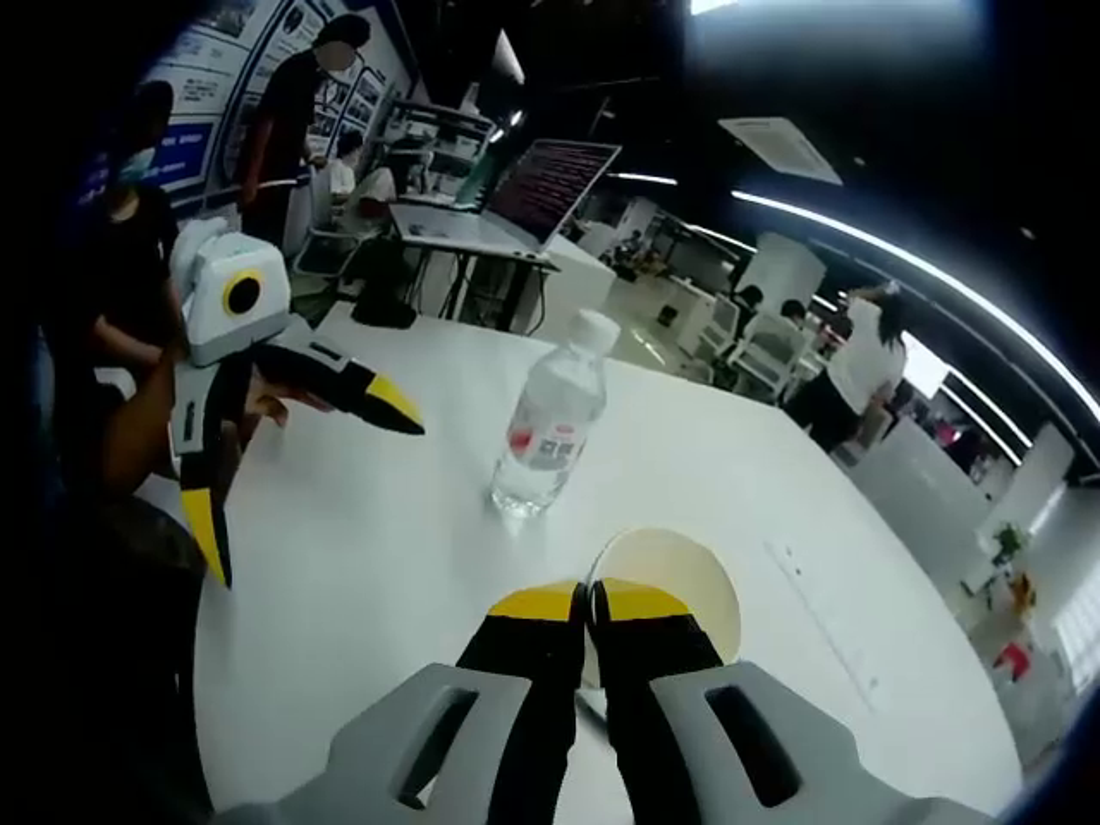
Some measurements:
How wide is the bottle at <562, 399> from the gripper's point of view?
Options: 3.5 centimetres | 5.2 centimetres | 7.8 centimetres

5.2 centimetres

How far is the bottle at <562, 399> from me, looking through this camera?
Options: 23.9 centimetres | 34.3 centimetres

23.9 centimetres

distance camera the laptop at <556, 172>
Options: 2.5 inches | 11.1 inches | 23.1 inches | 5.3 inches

23.1 inches

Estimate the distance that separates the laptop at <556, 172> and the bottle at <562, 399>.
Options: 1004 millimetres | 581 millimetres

581 millimetres

